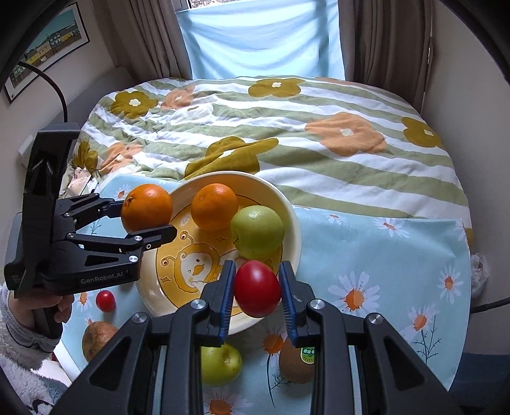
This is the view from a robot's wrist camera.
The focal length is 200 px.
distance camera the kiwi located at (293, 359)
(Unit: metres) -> 0.134
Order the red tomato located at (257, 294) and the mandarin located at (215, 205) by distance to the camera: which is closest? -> red tomato
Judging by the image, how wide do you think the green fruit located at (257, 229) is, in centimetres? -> 5.2
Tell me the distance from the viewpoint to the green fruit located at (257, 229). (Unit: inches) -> 7.2
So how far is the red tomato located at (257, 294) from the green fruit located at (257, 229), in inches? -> 3.6
